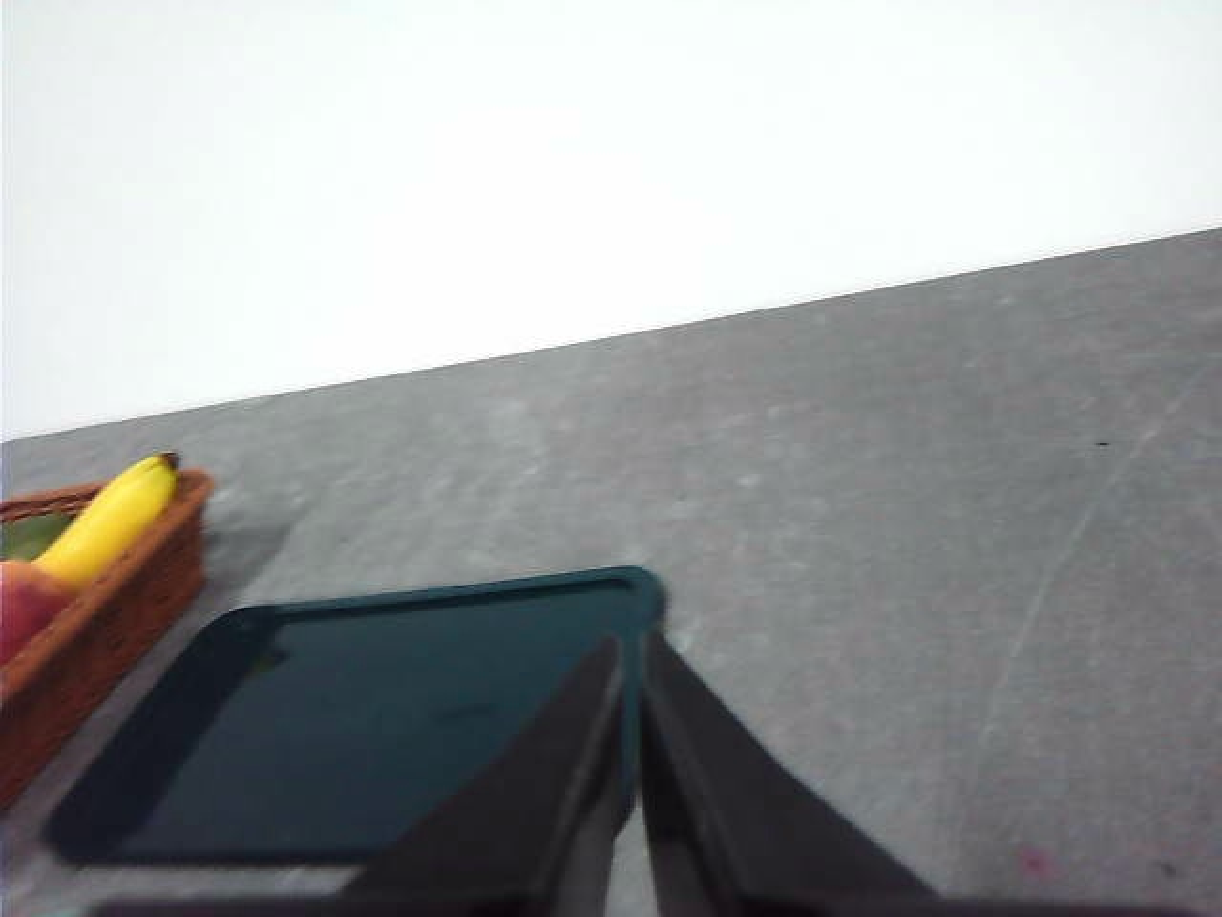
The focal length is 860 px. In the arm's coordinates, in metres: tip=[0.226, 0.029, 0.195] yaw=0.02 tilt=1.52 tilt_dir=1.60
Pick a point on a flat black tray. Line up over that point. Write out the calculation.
Flat black tray: pixel (344, 725)
Spot straight below the gripper: below the picture
Gap right in the picture ≈ -0.177 m
Gap up in the picture ≈ 0.211 m
Picture right, in the arm's axes = (cos(yaw), sin(yaw)) = (cos(0.02), sin(0.02)) = (1.000, 0.020)
Picture up, in the arm's axes = (-sin(yaw), cos(yaw)) = (-0.020, 1.000)
Move = gap right × picture right + gap up × picture up = -0.177 × (1.000, 0.020) + 0.211 × (-0.020, 1.000) = (-0.181, 0.207) m
Target = tip + move = (0.226, 0.029) + (-0.181, 0.207) = (0.045, 0.236) m
Length of the move = √((-0.181)² + 0.207²) = 0.275 m
Lined up already (within 0.02 m)? 0.275 ≥ 0.02, so no
